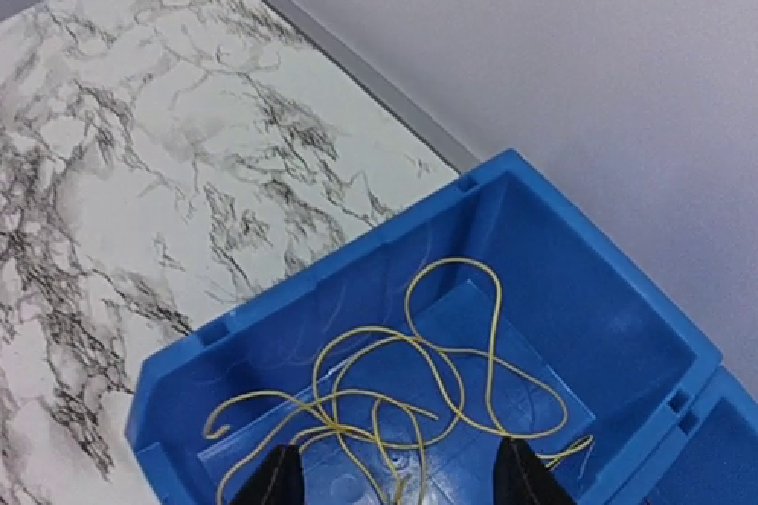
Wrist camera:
Operator: Which side edge of the image is the blue plastic bin at (587, 325) not close to, right or left?
[A] left
[B] right
Robot: A
Operator: Suppose I mirror this picture across its vertical axis. Would the marble at (141, 150) then appear on the right or left?
[A] right
[B] left
Robot: A
